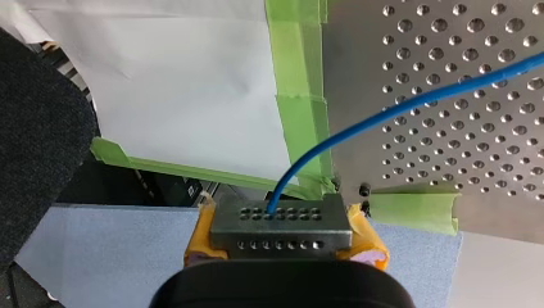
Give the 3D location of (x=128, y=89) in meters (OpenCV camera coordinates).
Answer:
(-0.155, -0.081, 0.415)

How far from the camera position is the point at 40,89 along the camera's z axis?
1.416ft

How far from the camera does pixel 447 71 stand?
25.9 centimetres

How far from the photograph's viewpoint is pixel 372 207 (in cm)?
38.9

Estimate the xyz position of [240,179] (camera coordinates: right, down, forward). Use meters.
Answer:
(-0.039, 0.017, 0.454)

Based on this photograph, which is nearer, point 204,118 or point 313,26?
point 313,26

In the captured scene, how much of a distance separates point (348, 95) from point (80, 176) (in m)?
0.691

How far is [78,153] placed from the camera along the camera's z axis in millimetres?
453

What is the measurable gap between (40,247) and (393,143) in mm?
515

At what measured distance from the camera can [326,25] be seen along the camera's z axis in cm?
26.3

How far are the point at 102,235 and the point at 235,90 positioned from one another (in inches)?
11.92

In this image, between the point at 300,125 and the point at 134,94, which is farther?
the point at 134,94

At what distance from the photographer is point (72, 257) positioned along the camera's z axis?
22.04 inches

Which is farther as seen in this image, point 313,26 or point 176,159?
point 176,159

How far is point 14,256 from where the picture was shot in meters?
0.396

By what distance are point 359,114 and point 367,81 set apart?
0.113 ft

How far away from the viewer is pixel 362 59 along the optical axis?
0.900ft

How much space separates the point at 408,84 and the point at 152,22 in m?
0.216

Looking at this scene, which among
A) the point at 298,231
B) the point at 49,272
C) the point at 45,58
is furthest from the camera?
the point at 49,272

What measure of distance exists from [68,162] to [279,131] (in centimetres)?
25.4

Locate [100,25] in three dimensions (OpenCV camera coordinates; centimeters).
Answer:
(-16.1, -13.0, 36.2)

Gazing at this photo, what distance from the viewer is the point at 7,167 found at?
395 mm

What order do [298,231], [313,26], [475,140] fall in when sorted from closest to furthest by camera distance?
[298,231] < [313,26] < [475,140]
